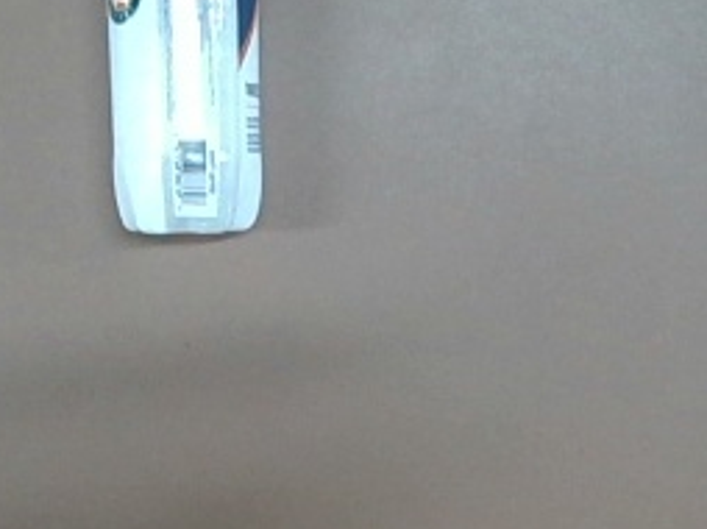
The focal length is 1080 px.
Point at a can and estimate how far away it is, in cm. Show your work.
Pixel: (182, 1)
Opposite edges: (107, 5), (257, 0)
Apparent size = √((257 − 107)² + (5 − 0)²) = 150 px
Actual size ≈ 7.2 cm
Depth = focal length × actual size / apparent size = 1080 × 7.2 / 150 = 51.8 cm
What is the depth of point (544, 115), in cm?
58.5
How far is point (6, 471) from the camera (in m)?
0.629
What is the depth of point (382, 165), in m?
0.592
